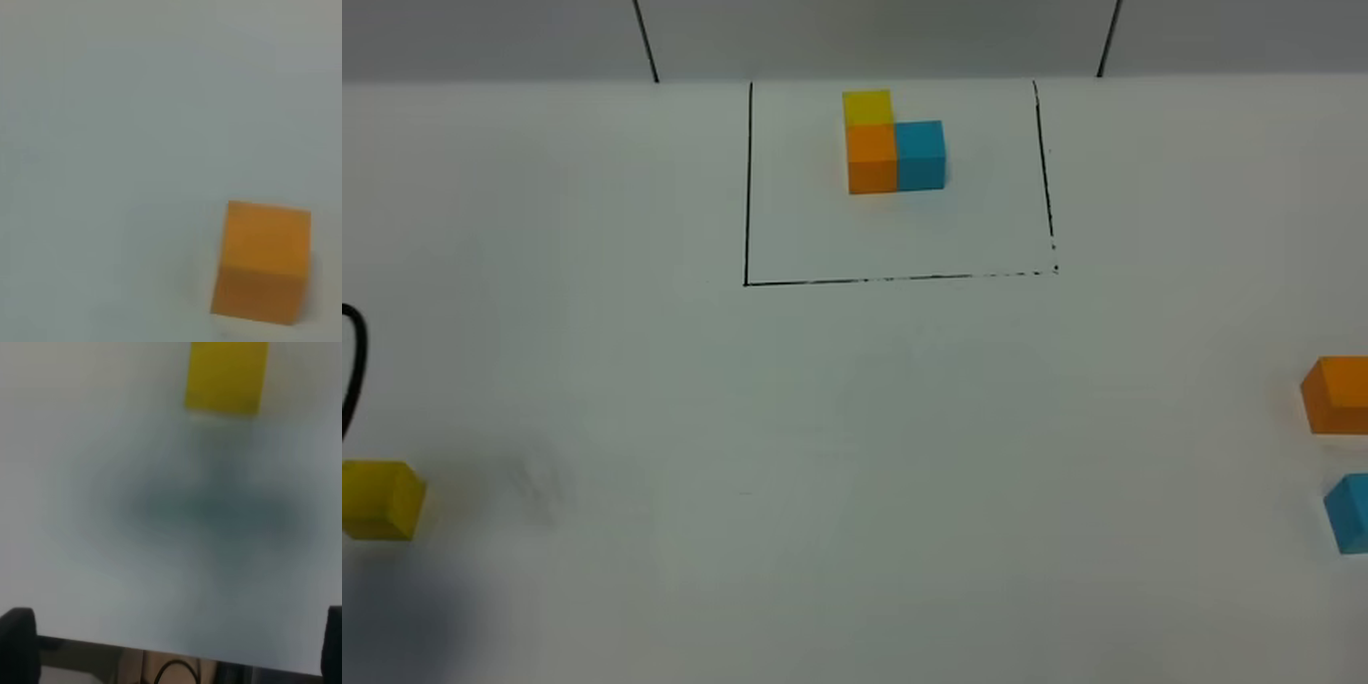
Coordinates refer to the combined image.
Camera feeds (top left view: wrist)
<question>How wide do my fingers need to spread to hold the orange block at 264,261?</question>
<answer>4.1 cm</answer>
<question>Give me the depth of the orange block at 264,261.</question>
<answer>34.1 cm</answer>
